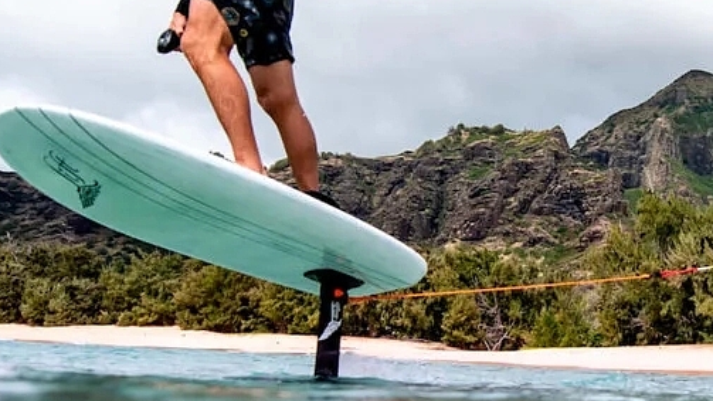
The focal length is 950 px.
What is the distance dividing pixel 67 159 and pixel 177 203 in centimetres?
54

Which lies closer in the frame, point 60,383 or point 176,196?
point 60,383

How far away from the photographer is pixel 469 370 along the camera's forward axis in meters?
10.8

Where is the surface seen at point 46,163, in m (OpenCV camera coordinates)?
(-1.41, -0.17, 4.38)

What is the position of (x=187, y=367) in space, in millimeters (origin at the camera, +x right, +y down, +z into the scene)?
(-1048, 1033, 6093)

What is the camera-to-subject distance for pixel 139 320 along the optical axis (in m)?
28.7

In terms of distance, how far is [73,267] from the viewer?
104 feet

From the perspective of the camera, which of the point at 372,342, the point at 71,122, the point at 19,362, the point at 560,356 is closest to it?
the point at 71,122

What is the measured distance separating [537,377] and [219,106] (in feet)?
17.7

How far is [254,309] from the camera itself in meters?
26.2

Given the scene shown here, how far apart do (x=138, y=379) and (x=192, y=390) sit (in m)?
0.53

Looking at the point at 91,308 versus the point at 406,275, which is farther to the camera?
the point at 91,308

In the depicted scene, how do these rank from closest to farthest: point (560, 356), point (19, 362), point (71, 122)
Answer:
point (71, 122) < point (19, 362) < point (560, 356)

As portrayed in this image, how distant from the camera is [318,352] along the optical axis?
482 centimetres

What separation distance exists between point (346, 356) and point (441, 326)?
12.1 meters

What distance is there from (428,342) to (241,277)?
17.5 feet

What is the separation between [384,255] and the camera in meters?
4.77

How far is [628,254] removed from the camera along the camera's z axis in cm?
2396

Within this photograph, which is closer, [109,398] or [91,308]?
[109,398]

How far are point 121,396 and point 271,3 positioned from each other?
2.49 meters

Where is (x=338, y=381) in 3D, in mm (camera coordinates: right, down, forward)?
(-77, 775, 4191)

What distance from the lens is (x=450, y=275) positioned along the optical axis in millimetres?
26063

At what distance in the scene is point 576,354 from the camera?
734 inches
